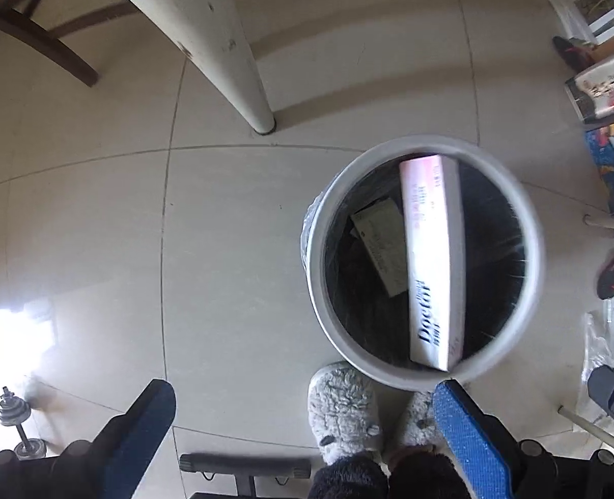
> Find the depth of the spot at pixel (x=334, y=39). Use cm. Number only.
53.0
> At which pixel can you see a white table leg, and how far away, in cm?
(x=219, y=30), 21.7 centimetres
> For this image, is the floor tiles at (x=86, y=229) less than 30 centimetres away from the camera? (Y/N)
N
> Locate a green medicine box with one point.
no green medicine box in this image
